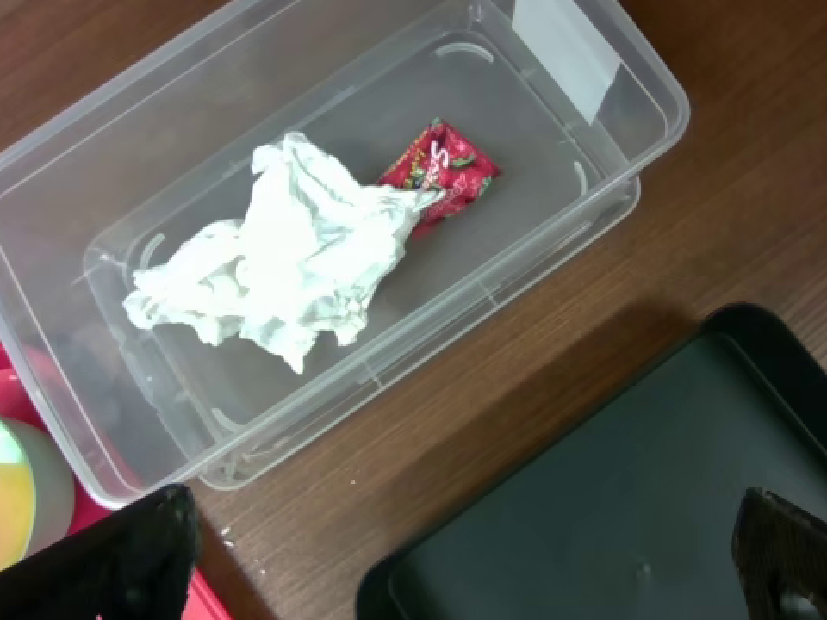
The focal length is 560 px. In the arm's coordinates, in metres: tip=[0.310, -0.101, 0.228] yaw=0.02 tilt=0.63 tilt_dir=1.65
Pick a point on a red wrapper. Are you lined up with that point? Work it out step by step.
Red wrapper: at (445, 164)
Going straight down, the gripper lands at: (483, 448)
Offset right in the picture: about -0.023 m
Offset up in the picture: about 0.166 m
Picture right, in the arm's axes = (cos(yaw), sin(yaw)) = (cos(0.02), sin(0.02)) = (1.000, 0.020)
Picture up, in the arm's axes = (-sin(yaw), cos(yaw)) = (-0.020, 1.000)
Move = offset right * picture right + offset up * picture up = -0.023 * (1.000, 0.020) + 0.166 * (-0.020, 1.000) = (-0.026, 0.166) m
New position = tip + move = (0.310, -0.101) + (-0.026, 0.166) = (0.284, 0.065) m
Distance to move = sqrt((-0.026)^2 + 0.166^2) = 0.168 m
Lined up (within 0.02 m)? 0.168 >= 0.02, so no
